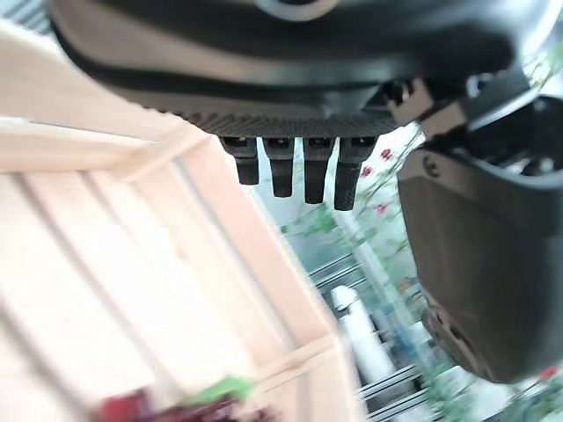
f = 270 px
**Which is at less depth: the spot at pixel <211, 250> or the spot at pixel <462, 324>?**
The spot at pixel <462, 324>.

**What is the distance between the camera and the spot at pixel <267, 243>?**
0.381 m.

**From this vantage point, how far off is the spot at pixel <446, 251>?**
0.077 m.

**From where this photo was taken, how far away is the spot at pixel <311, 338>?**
0.399 m.

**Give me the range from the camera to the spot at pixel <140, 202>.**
0.348 m.

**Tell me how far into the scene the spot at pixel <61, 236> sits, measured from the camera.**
0.224 m.

